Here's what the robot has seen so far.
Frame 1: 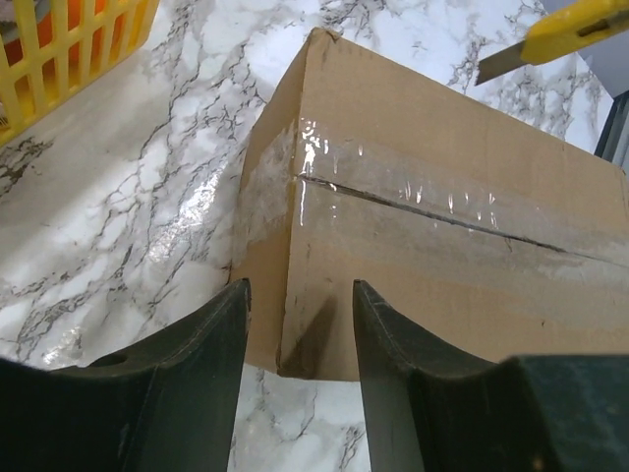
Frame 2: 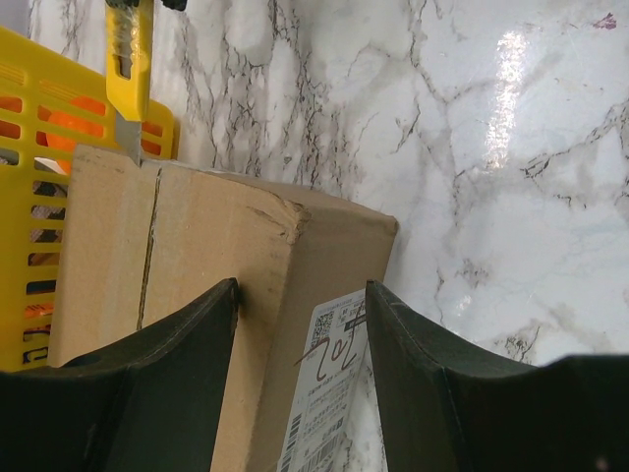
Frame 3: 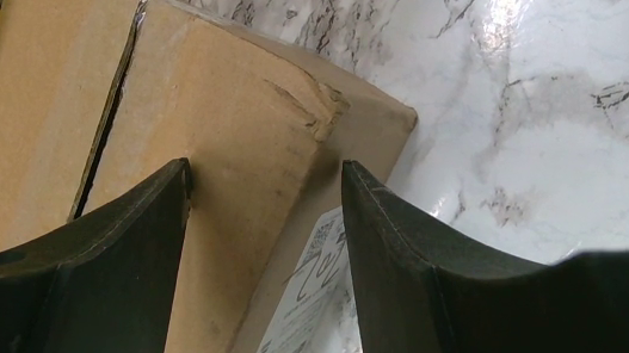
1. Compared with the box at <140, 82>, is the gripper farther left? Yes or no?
no
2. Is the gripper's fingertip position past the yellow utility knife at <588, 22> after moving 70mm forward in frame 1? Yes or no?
yes
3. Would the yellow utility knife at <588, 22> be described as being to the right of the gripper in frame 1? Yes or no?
yes
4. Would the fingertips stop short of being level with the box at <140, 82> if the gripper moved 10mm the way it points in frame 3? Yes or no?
yes
